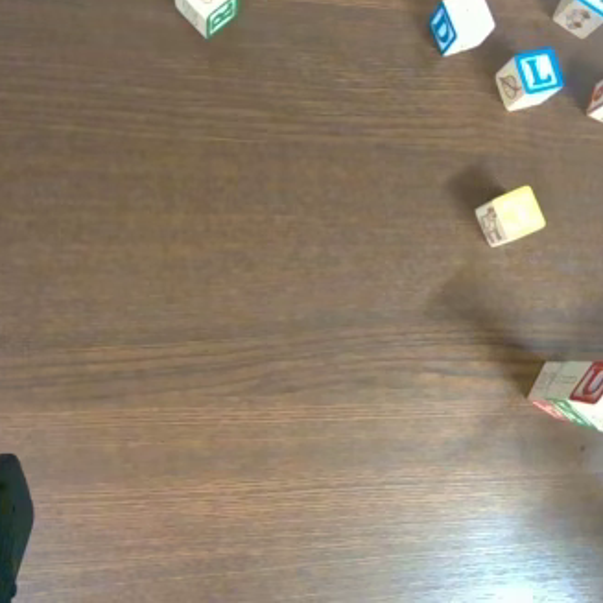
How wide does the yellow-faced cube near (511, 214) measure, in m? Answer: 0.042 meters.
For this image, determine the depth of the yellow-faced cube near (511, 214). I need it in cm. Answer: 40.6 centimeters.
